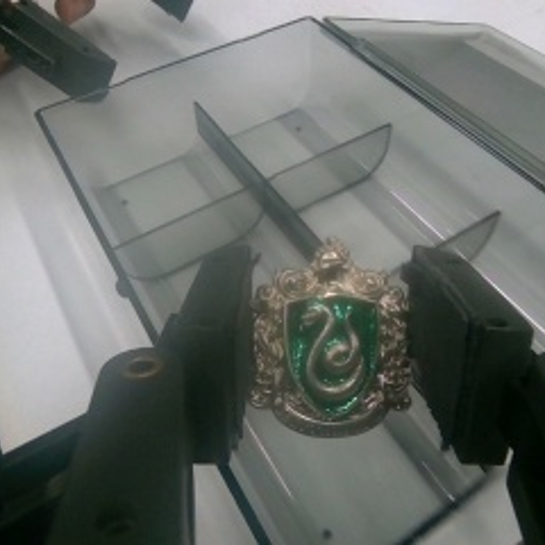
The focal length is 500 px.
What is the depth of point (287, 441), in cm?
14.8
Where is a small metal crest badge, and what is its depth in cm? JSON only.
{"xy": [330, 380], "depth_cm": 8.9}
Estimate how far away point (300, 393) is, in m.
0.09
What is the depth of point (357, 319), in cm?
9.0
